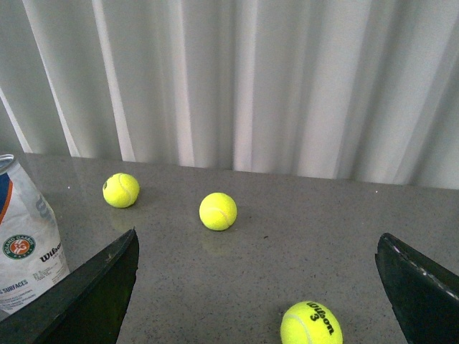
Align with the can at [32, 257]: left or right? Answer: left
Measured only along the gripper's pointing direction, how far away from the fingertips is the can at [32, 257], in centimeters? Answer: 12.6 centimeters
